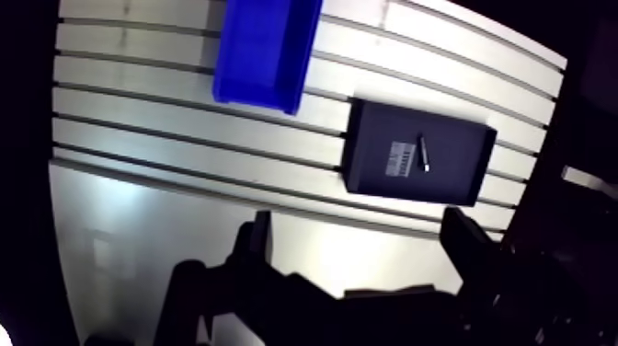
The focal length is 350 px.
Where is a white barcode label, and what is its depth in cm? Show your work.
Location: (402, 149)
Edges: (397, 176), (404, 142)
Size in the image = sqrt((404 - 397)**2 + (176 - 142)**2) = 35 px
Real size ~ 5.0 cm
Depth = focal length * real size / size in the image = 350 * 5.0 / 35 = 50.0 cm
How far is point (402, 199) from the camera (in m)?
0.493
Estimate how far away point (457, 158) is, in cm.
49.1
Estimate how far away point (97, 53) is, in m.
0.435
